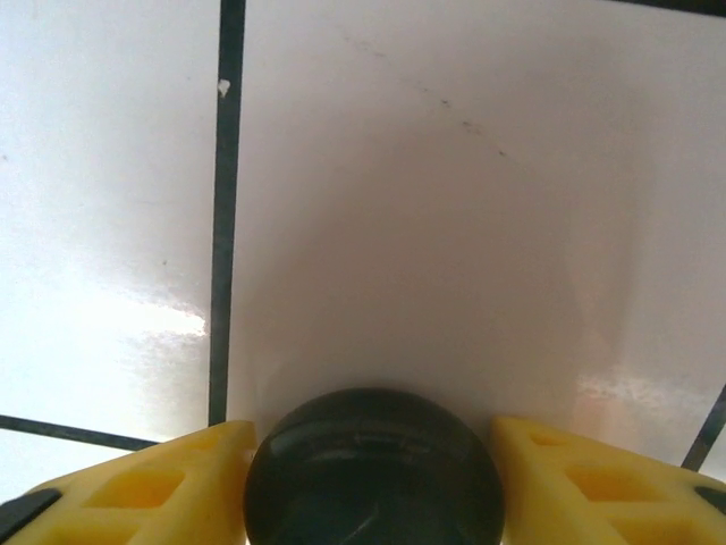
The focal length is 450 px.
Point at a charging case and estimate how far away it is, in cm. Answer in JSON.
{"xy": [374, 468], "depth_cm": 7.2}
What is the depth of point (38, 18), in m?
0.070
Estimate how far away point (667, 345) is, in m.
0.083
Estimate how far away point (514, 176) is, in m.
0.074
